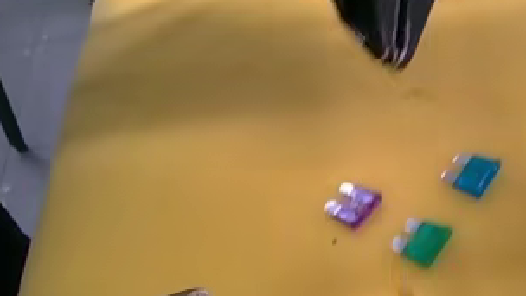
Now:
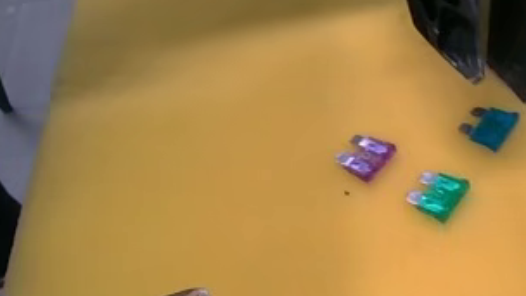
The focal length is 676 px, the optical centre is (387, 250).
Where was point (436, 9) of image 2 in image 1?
moved
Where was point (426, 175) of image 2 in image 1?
[410, 223]
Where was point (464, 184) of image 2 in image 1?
[447, 231]
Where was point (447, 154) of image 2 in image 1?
[431, 202]
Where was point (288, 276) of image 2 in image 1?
out of view
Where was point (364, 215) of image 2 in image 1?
[351, 262]
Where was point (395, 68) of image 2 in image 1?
[382, 119]
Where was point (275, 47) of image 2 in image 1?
[269, 100]
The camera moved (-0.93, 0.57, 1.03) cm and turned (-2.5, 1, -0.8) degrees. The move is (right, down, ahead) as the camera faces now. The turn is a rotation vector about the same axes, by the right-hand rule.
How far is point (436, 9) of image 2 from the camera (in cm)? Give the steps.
In image 1: it moved, so can't triangulate
Estimated depth ≈ 23.6 cm
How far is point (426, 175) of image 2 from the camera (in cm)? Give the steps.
In image 1: (410, 223)
Lens distortion: small
With the camera's turn undone = (410, 223) rotated by (2.5, -1, 0.8) degrees = (399, 194)
Parallax in x = 399 − 426 = -27 px
Pixels from centre = 399 − 387 = 12 px
Depth = (focal length × move right − pixels from centre × move ahead) ÷ parallax = (676 × (-0.93) − 12 × 1.03) ÷ (-27) = (-628.68 − 12.36) ÷ (-27) = -641.04 ÷ (-27) = 23.7 cm
